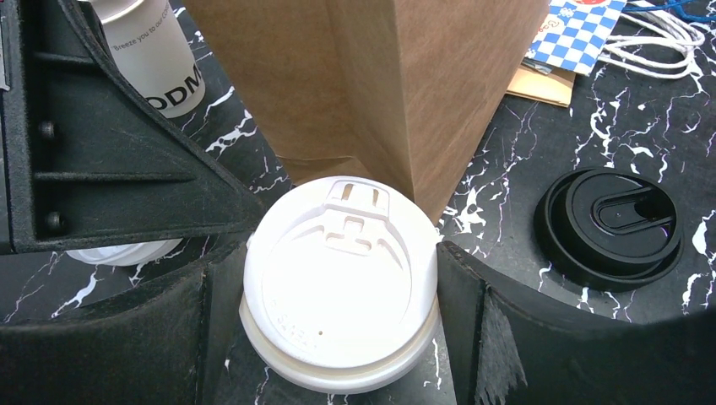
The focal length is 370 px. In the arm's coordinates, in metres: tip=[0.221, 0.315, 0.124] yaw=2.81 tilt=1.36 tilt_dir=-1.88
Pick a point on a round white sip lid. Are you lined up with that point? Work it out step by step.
Round white sip lid: pixel (341, 269)
Going straight down, the gripper lands at: (339, 249)
Error right in the picture ≈ 0.001 m
Error up in the picture ≈ -0.010 m
Picture right, in the arm's axes = (cos(yaw), sin(yaw)) = (cos(2.81), sin(2.81)) = (-0.946, 0.326)
Picture up, in the arm's axes = (-sin(yaw), cos(yaw)) = (-0.326, -0.946)
Move = error right × picture right + error up × picture up = 0.001 × (-0.946, 0.326) + (-0.010) × (-0.326, -0.946) = (0.002, 0.010) m
Goal = tip + move = (0.221, 0.315) + (0.002, 0.010) = (0.223, 0.325) m
Length of the move = √(0.002² + 0.010²) = 0.010 m
Lined up (within 0.02 m)? 0.010 < 0.02, so yes
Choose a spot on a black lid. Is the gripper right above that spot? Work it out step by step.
Black lid: pixel (607, 223)
Going straight down, the gripper lands at: (339, 249)
Error right in the picture ≈ 0.164 m
Error up in the picture ≈ 0.046 m
Picture right, in the arm's axes = (cos(yaw), sin(yaw)) = (cos(2.81), sin(2.81)) = (-0.946, 0.326)
Picture up, in the arm's axes = (-sin(yaw), cos(yaw)) = (-0.326, -0.946)
Move = error right × picture right + error up × picture up = 0.164 × (-0.946, 0.326) + 0.046 × (-0.326, -0.946) = (-0.170, 0.010) m
Goal = tip + move = (0.221, 0.315) + (-0.170, 0.010) = (0.051, 0.325) m
Length of the move = √((-0.170)² + 0.010²) = 0.170 m
Lined up (within 0.02 m)? 0.170 ≥ 0.02, so no
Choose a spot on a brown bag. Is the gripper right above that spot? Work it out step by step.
Brown bag: pixel (371, 78)
Going straight down, the gripper lands at: (339, 249)
Error right in the picture ≈ 0.017 m
Error up in the picture ≈ 0.049 m
Picture right, in the arm's axes = (cos(yaw), sin(yaw)) = (cos(2.81), sin(2.81)) = (-0.946, 0.326)
Picture up, in the arm's axes = (-sin(yaw), cos(yaw)) = (-0.326, -0.946)
Move = error right × picture right + error up × picture up = 0.017 × (-0.946, 0.326) + 0.049 × (-0.326, -0.946) = (-0.032, -0.041) m
Goal = tip + move = (0.221, 0.315) + (-0.032, -0.041) = (0.189, 0.274) m
Length of the move = √((-0.032)² + (-0.041)²) = 0.052 m
Lined up (within 0.02 m)? 0.052 ≥ 0.02, so no
